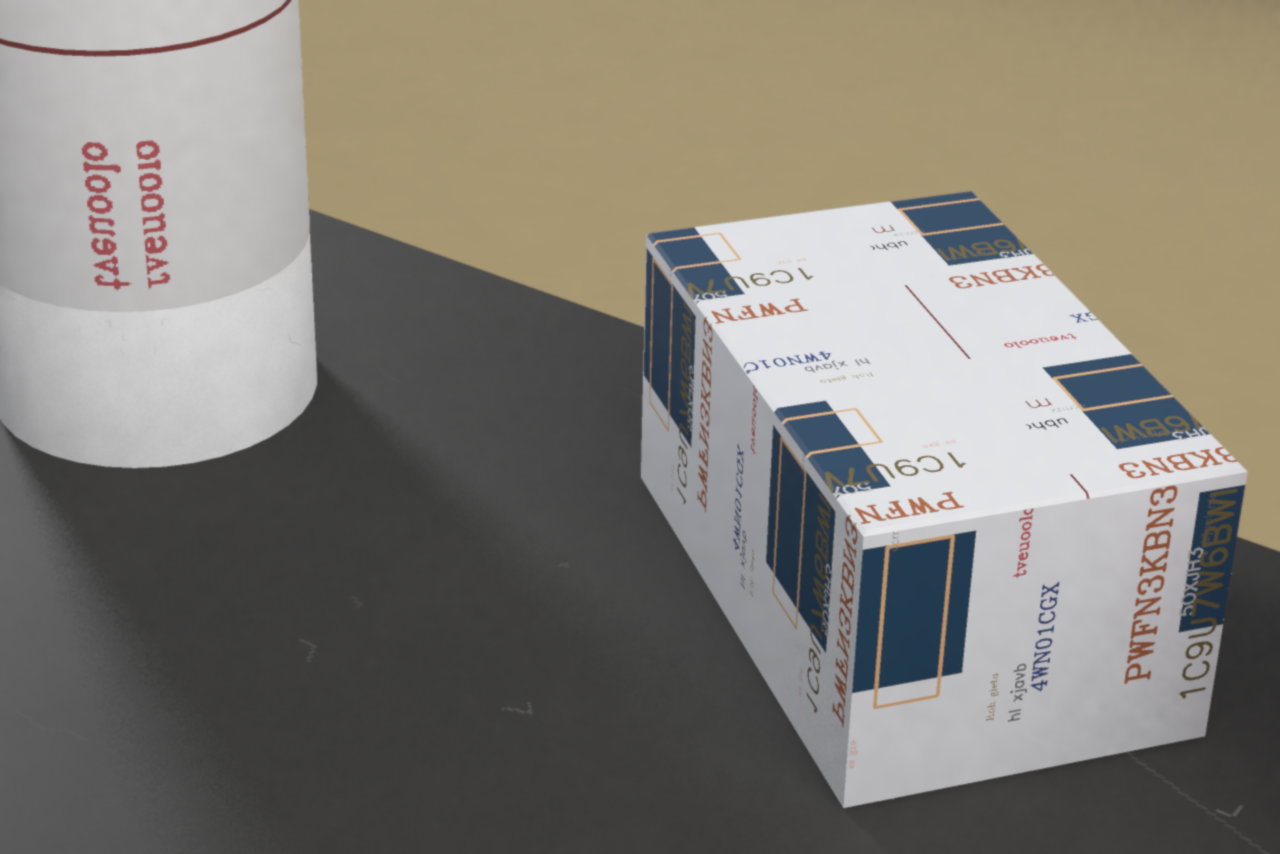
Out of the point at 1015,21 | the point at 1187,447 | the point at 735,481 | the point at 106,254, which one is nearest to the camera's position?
the point at 1187,447

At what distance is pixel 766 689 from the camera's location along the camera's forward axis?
0.529 m

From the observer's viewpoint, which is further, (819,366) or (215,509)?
(215,509)

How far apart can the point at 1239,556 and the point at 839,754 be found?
127 mm

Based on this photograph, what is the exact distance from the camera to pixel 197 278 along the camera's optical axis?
1.890 feet

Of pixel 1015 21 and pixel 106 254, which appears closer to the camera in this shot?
pixel 106 254

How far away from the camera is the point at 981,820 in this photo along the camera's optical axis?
495mm

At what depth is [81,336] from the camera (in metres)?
0.580

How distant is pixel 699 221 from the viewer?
271.5 centimetres

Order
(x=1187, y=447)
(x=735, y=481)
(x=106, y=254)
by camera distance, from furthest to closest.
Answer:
(x=106, y=254), (x=735, y=481), (x=1187, y=447)

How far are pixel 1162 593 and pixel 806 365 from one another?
8.1cm

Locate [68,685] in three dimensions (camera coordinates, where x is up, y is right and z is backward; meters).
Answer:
(-0.052, -0.114, -0.525)

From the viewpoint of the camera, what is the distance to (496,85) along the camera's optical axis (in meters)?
3.003

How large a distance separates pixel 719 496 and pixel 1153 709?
9.8cm

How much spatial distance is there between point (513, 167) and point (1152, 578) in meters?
2.358

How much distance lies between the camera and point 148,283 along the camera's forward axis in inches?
22.54

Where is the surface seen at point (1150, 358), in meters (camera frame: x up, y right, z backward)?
(0.065, 0.481, -2.485)

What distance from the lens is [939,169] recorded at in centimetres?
283.3

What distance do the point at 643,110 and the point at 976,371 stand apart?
8.078 feet

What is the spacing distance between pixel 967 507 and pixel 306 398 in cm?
20.3

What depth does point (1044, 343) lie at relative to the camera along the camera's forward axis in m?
0.524

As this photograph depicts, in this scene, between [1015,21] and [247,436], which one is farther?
[1015,21]

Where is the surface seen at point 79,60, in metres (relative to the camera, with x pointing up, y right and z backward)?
(0.076, -0.116, -0.545)
